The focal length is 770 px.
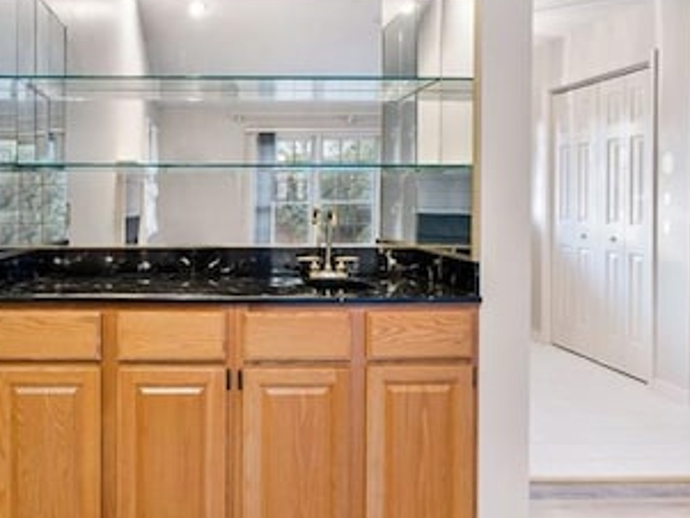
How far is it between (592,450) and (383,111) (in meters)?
2.01

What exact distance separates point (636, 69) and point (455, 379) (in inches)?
141

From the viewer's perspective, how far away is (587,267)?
20.0 feet

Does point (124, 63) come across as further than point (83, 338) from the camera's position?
Yes

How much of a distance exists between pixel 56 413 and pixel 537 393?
3420 millimetres

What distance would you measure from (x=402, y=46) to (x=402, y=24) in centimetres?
10

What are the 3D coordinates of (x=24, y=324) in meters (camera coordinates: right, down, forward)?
(-1.02, 0.21, 2.35)

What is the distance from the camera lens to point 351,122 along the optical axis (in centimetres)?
312

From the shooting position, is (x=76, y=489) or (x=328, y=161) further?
(x=328, y=161)

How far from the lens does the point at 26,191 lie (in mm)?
2716

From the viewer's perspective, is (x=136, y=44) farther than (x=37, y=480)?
Yes

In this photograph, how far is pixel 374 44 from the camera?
10.3ft

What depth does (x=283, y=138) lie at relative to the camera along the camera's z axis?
307 centimetres

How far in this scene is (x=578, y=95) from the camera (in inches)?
242

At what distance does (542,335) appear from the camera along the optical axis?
669cm

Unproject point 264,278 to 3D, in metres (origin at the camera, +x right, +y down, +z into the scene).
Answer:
(-0.32, 0.07, 2.99)

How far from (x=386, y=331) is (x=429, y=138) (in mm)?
796

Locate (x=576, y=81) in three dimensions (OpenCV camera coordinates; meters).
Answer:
(1.72, -1.36, 6.11)

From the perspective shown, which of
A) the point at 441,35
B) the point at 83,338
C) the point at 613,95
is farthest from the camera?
the point at 613,95

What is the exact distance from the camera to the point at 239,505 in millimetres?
2490

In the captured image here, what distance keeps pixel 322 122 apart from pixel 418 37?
1.61ft

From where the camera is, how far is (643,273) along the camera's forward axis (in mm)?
5405

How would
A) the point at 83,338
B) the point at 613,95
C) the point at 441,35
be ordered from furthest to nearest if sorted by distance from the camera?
1. the point at 613,95
2. the point at 441,35
3. the point at 83,338
